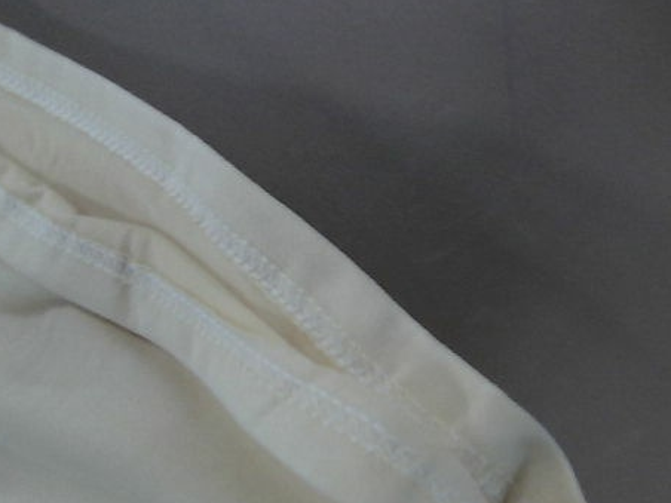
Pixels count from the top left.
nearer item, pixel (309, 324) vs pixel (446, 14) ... Pixel (309, 324).
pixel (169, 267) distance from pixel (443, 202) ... 9 cm.
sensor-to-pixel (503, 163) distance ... 22 cm.
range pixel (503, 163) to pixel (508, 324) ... 5 cm.
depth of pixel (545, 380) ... 22 cm.
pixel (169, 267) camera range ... 20 cm.
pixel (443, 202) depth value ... 22 cm.
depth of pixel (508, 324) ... 22 cm.
